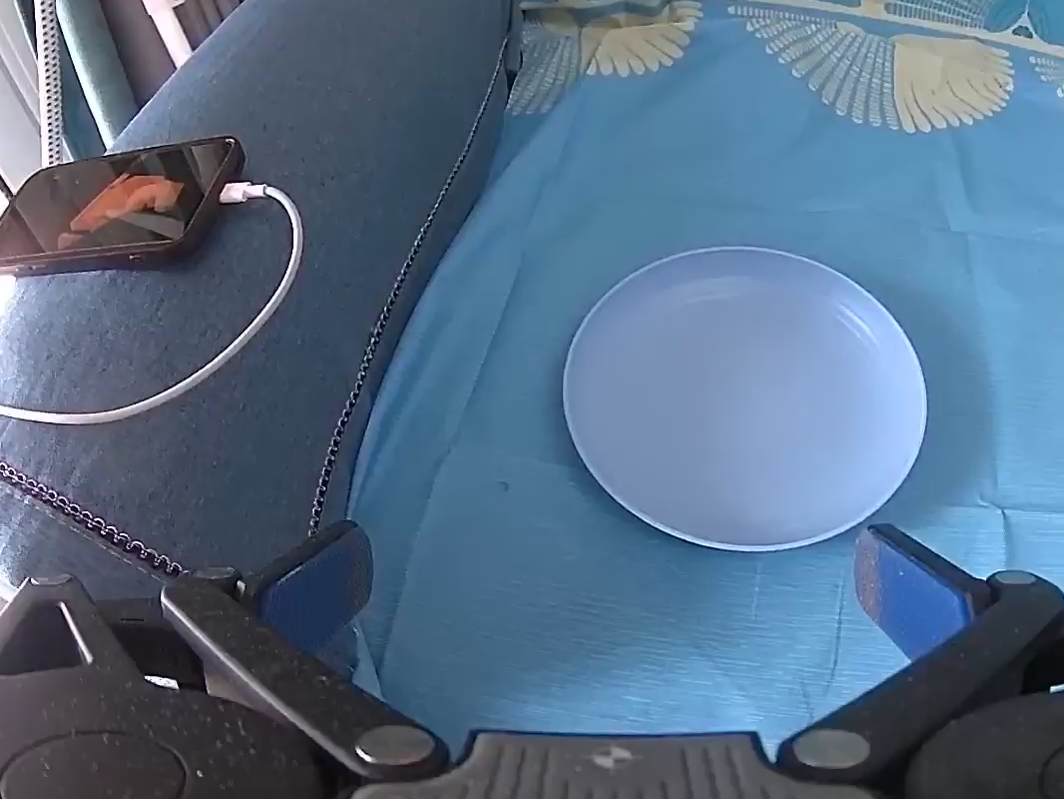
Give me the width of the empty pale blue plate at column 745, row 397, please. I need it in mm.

It measures about 193 millimetres.

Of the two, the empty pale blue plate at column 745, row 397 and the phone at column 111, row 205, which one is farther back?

The more distant is the empty pale blue plate.

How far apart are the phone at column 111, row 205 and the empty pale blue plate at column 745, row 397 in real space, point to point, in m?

Straight line: 0.343 metres.

